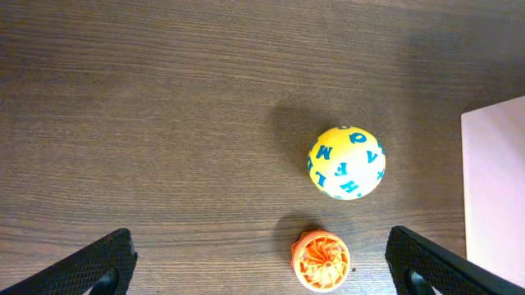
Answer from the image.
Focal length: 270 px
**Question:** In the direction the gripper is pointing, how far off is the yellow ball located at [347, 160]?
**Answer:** about 11.5 cm

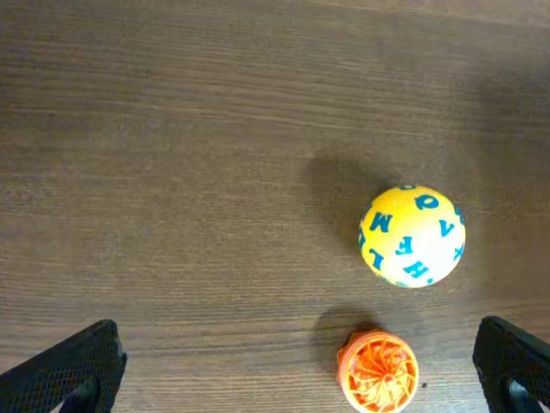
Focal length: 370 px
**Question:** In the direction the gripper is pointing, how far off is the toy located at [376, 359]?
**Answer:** about 10.1 cm

